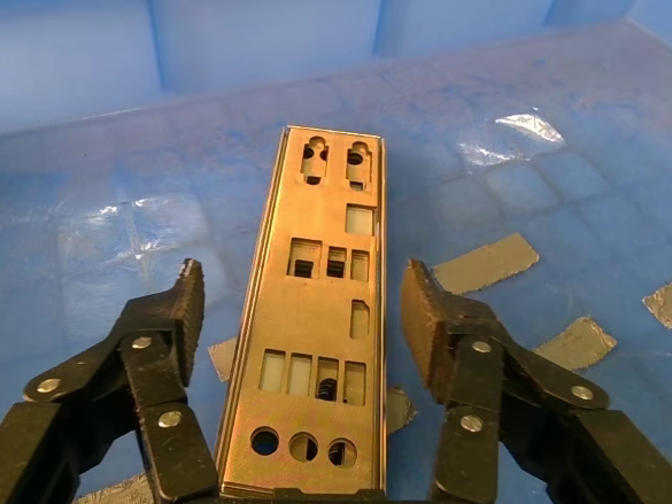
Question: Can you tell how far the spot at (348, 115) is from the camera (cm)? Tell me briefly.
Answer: 27 cm or so.

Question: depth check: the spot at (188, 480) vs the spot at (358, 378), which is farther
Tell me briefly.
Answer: The spot at (358, 378) is more distant.

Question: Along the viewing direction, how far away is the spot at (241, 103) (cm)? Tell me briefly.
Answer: Depth: 27 cm.

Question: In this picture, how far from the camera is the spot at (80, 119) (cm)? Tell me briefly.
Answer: I'd say 25 cm.

